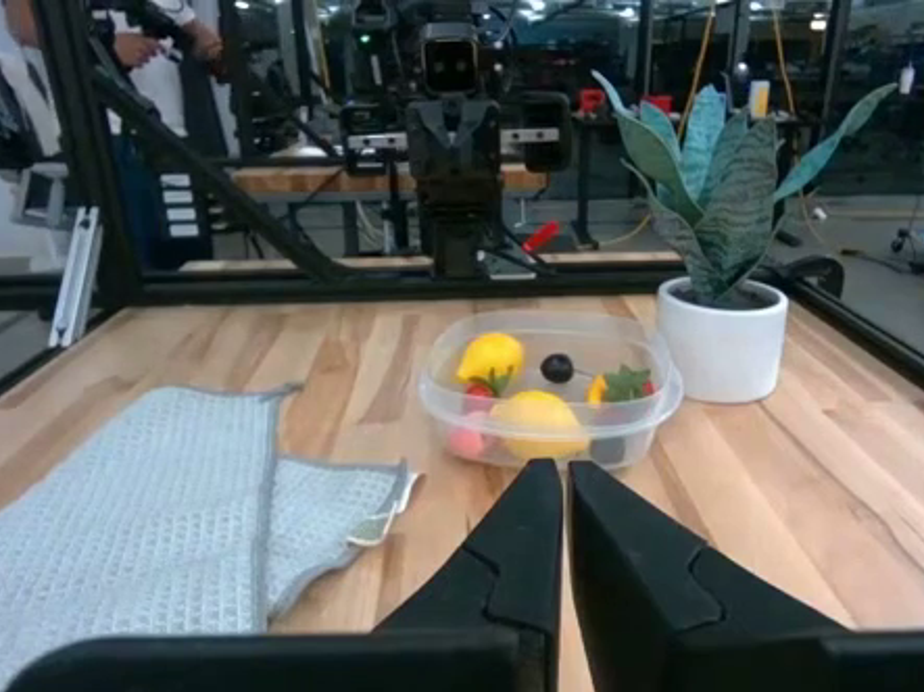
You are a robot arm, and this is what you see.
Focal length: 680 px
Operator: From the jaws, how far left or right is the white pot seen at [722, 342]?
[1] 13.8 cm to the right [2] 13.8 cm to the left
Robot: [1] 13.8 cm to the right
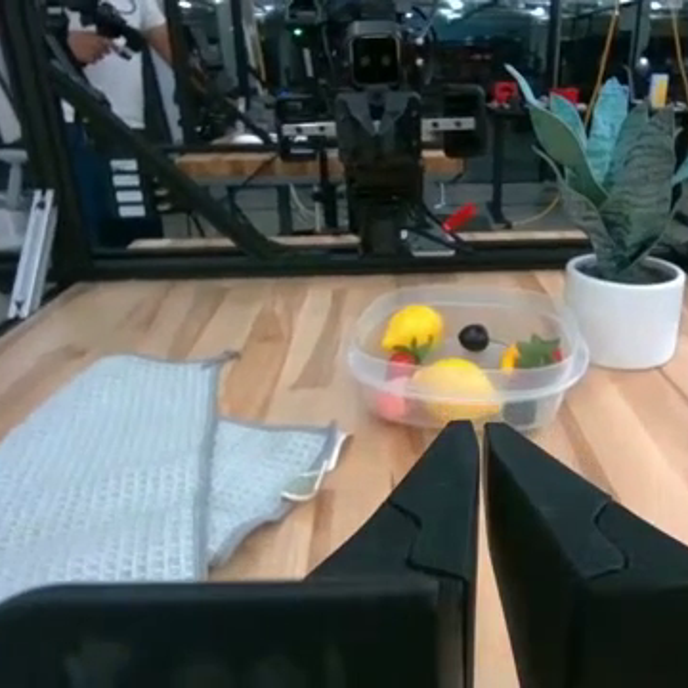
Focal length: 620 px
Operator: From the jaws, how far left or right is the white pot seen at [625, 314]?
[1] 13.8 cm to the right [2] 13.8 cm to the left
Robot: [1] 13.8 cm to the right
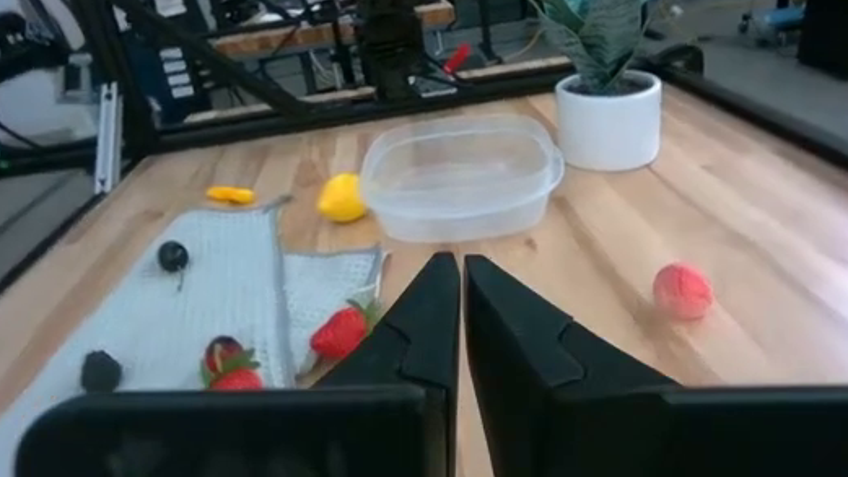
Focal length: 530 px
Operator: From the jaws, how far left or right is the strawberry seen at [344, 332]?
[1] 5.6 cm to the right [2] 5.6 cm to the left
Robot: [2] 5.6 cm to the left
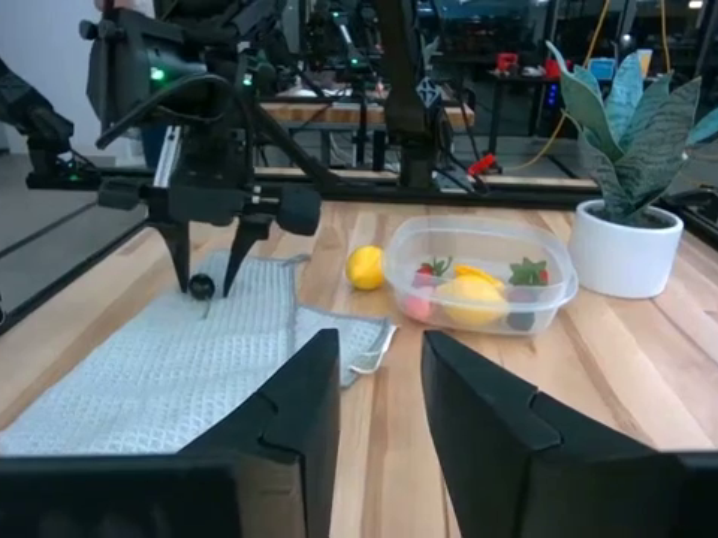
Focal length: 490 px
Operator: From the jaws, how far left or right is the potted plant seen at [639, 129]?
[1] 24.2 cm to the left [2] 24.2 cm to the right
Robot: [2] 24.2 cm to the right
